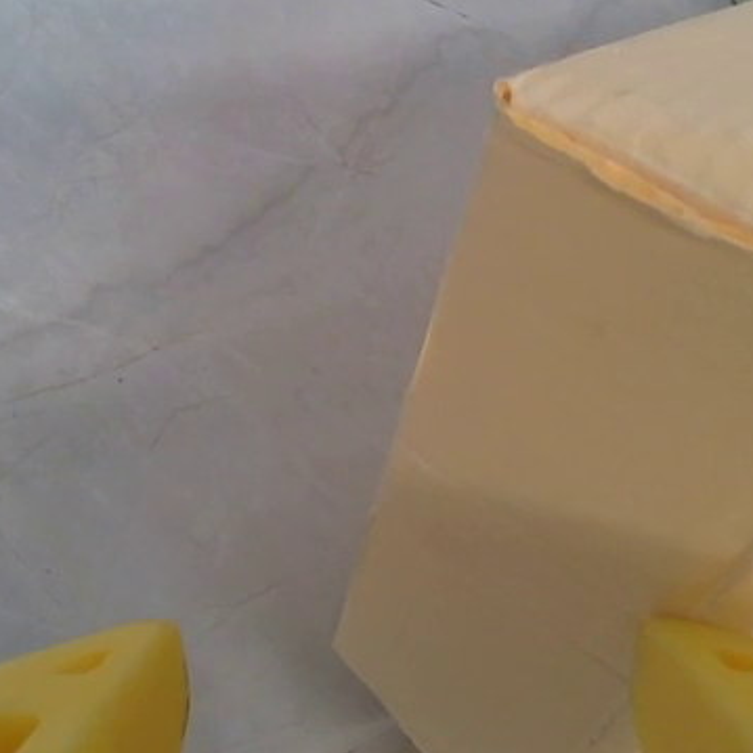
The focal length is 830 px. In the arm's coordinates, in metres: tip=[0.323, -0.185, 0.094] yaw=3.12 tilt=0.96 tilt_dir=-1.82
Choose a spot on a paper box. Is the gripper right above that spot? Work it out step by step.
Paper box: pixel (678, 403)
Where the gripper would land: (288, 706)
Gap right in the image ≈ 0.016 m
Gap up in the image ≈ 0.020 m
Image right, in the arm's axes = (cos(yaw), sin(yaw)) = (cos(3.12), sin(3.12)) = (-1.000, 0.022)
Image up, in the arm's axes = (-sin(yaw), cos(yaw)) = (-0.022, -1.000)
Move = gap right * image right + gap up * image up = 0.016 * (-1.000, 0.022) + 0.020 * (-0.022, -1.000) = (-0.016, -0.020) m
Target = tip + move = (0.323, -0.185) + (-0.016, -0.020) = (0.307, -0.205) m
Distance to move = sqrt((-0.016)^2 + (-0.020)^2) = 0.026 m
Lined up (within 0.02 m)? 0.026 >= 0.02, so no
